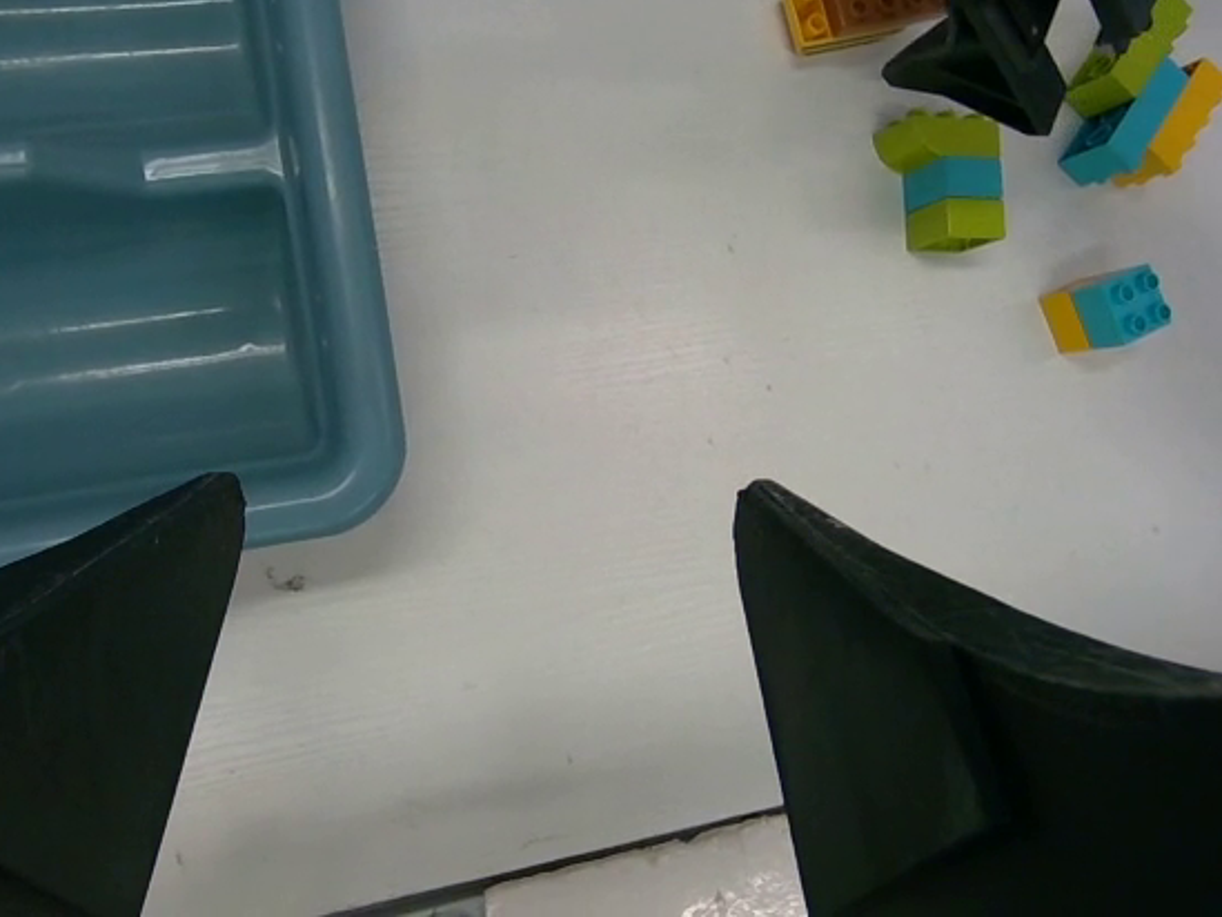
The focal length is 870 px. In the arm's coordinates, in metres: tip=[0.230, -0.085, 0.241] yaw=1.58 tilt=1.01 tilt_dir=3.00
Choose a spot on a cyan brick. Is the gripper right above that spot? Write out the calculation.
Cyan brick: pixel (956, 176)
Where the gripper would land: (401, 491)
Offset right in the image ≈ 0.259 m
Offset up in the image ≈ 0.148 m
Image right, in the arm's axes = (cos(yaw), sin(yaw)) = (cos(1.58), sin(1.58)) = (-0.009, 1.000)
Image up, in the arm's axes = (-sin(yaw), cos(yaw)) = (-1.000, -0.009)
Move = offset right × image right + offset up × image up = 0.259 × (-0.009, 1.000) + 0.148 × (-1.000, -0.009) = (-0.150, 0.258) m
Goal = tip + move = (0.230, -0.085) + (-0.150, 0.258) = (0.080, 0.173) m
Length of the move = √((-0.150)² + 0.258²) = 0.298 m
Lined up (within 0.02 m)? 0.298 ≥ 0.02, so no
